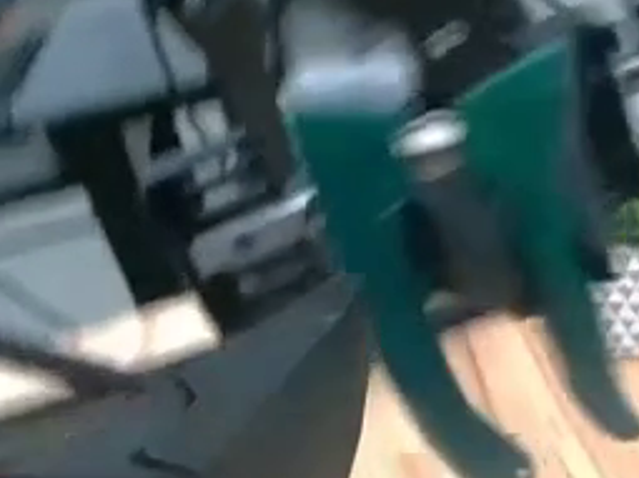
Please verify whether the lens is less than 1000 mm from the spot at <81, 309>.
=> No.
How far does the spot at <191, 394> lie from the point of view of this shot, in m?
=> 0.075 m.
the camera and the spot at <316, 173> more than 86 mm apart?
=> Yes.
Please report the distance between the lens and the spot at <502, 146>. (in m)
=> 0.144 m.
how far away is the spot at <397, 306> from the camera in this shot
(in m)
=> 0.159 m.
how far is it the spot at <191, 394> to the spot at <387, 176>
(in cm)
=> 8.0 cm.
